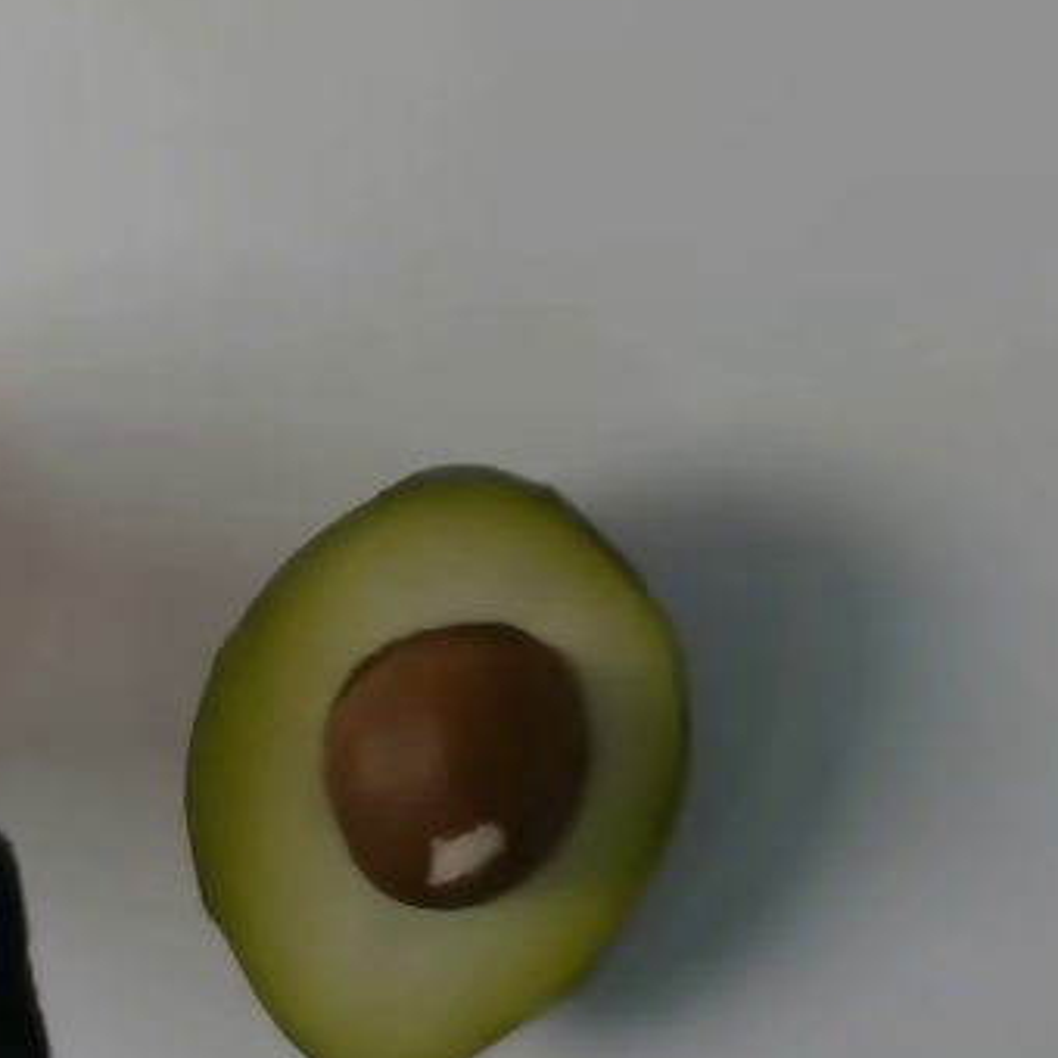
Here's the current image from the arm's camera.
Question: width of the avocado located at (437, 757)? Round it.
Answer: 7 centimetres.

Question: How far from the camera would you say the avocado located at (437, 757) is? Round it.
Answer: 24 centimetres.

